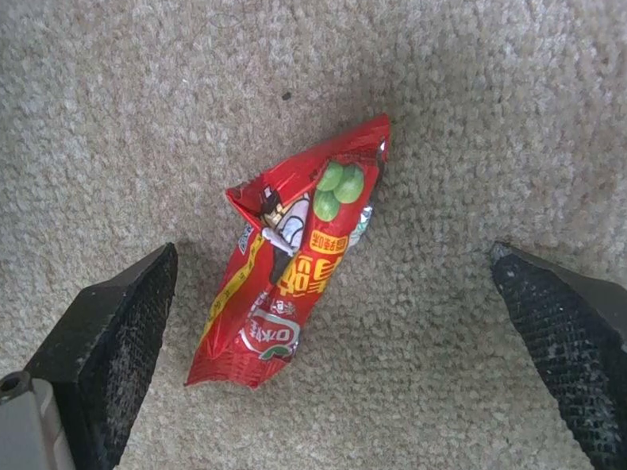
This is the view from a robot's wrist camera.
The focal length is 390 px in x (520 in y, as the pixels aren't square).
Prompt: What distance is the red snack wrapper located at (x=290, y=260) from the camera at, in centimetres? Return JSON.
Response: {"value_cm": 11.2}

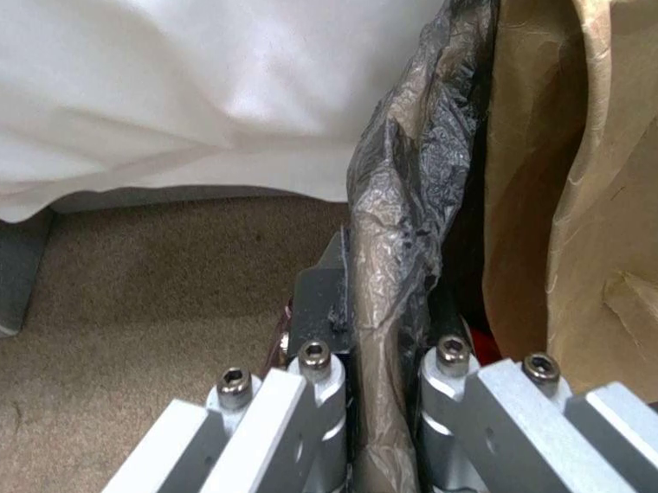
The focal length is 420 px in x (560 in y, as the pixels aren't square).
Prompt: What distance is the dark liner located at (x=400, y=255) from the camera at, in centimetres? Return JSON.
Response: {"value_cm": 10.9}

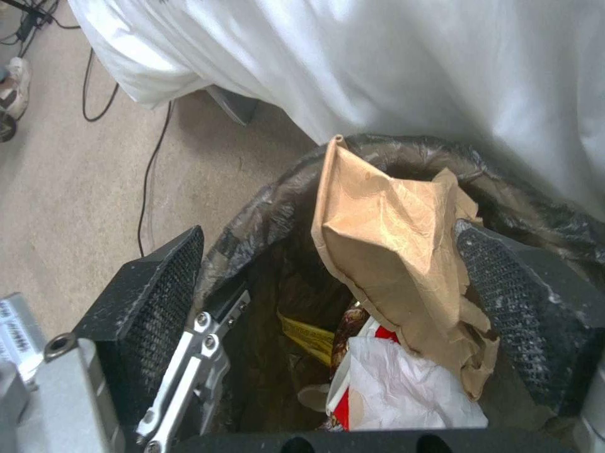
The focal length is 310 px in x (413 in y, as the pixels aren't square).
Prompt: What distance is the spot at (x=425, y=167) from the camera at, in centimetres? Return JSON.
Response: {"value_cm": 17.5}

